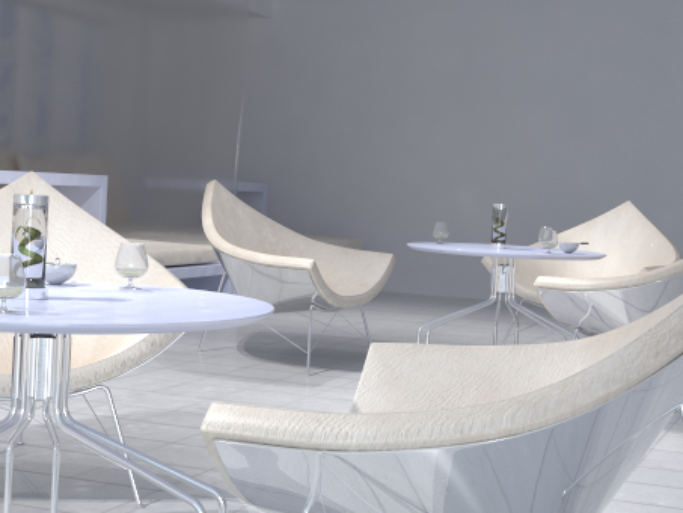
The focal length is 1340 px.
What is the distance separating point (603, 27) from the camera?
9198 mm

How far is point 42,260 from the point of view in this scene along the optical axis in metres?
2.40

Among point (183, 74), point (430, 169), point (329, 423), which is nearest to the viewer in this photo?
point (329, 423)

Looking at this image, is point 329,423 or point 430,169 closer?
point 329,423

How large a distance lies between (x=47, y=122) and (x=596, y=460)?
6478mm

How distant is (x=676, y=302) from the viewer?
87.1 inches

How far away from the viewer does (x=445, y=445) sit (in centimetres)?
166

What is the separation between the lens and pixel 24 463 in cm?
350

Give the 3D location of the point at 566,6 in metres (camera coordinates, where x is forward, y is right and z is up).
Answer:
(9.29, 1.57, 1.74)

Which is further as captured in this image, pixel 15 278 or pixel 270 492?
pixel 15 278

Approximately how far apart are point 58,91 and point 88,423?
4090 millimetres

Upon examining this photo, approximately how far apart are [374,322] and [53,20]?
2573mm

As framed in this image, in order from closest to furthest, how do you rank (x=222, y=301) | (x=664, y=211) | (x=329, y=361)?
(x=222, y=301)
(x=329, y=361)
(x=664, y=211)

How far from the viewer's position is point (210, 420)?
1758 millimetres

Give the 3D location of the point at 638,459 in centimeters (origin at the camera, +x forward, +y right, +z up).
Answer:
(195, 43, -29)

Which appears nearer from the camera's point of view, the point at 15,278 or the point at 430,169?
the point at 15,278

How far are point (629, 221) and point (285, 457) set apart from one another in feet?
16.8

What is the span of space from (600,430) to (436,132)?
8.02 metres

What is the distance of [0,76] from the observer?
7.96 meters

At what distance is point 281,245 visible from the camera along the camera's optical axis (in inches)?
237

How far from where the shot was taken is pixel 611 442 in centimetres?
176

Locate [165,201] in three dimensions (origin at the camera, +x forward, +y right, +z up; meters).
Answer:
(7.59, -1.00, 0.31)

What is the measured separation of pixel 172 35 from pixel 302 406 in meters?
3.49
